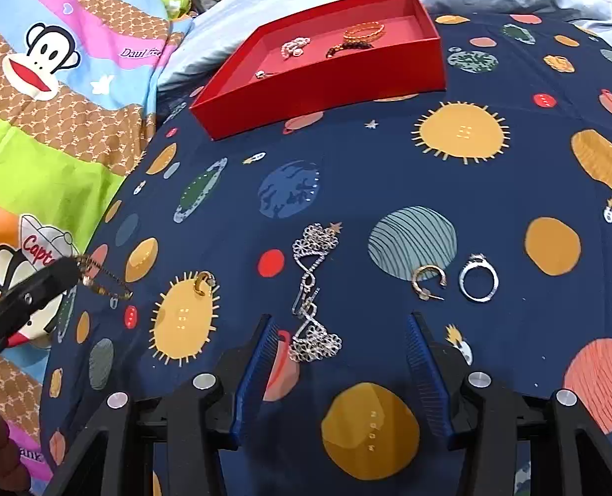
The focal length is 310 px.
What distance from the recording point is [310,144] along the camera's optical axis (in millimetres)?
239

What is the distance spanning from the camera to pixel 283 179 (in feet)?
0.754

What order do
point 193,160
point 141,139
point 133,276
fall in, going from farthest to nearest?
point 141,139, point 193,160, point 133,276

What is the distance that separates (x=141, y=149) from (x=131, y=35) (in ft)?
1.354

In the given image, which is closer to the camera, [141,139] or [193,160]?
[193,160]

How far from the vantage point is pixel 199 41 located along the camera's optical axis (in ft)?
1.725

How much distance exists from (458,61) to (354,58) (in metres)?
0.117

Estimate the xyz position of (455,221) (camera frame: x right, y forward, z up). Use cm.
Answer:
(8.3, 15.6, 1.5)

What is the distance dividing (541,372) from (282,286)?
14.8 cm

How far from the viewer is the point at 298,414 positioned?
0.139 m

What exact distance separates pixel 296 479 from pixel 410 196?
0.171 metres

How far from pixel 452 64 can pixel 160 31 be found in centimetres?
73.9

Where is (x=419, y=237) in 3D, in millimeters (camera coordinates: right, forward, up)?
(62, 161, 6)

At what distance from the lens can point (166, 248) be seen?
24.9 centimetres

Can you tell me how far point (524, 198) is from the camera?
0.143m

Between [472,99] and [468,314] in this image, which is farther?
[472,99]

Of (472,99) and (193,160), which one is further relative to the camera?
(193,160)

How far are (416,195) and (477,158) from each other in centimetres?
5.0

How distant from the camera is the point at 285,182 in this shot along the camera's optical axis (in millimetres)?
228

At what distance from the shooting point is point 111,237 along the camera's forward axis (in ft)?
1.021

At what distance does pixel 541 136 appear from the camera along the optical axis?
157 mm

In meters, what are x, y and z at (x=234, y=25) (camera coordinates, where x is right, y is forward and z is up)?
(-0.161, 0.495, 0.449)

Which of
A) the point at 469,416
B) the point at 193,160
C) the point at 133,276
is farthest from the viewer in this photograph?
the point at 193,160
